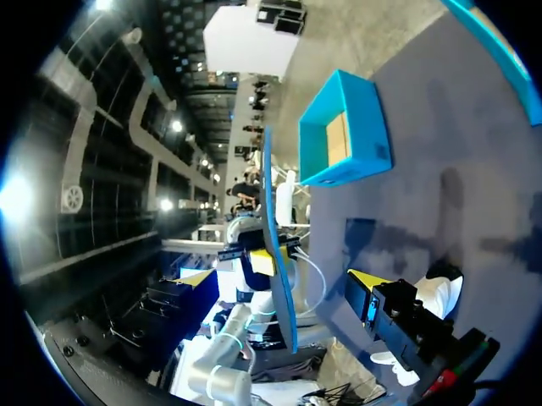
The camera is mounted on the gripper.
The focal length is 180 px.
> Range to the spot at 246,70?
460.2 cm
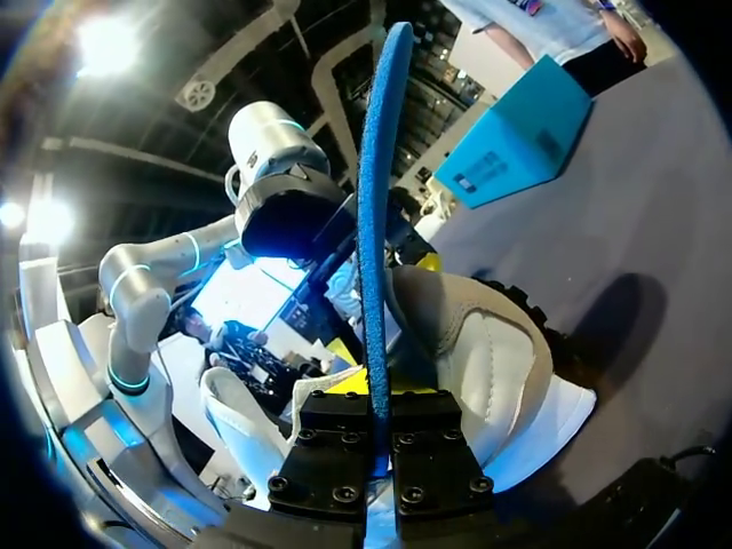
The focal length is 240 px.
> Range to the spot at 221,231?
53.9 cm
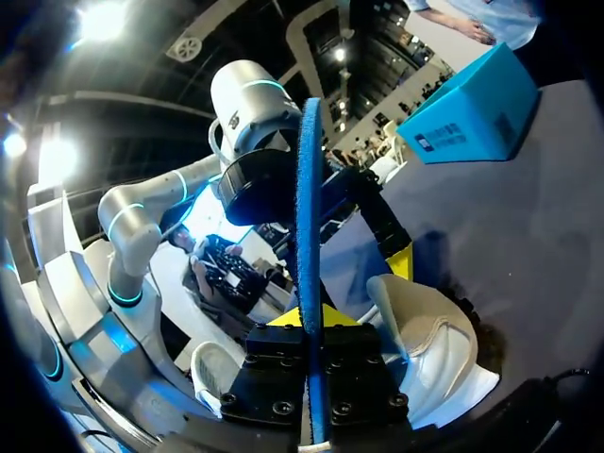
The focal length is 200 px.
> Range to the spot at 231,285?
144.8 cm
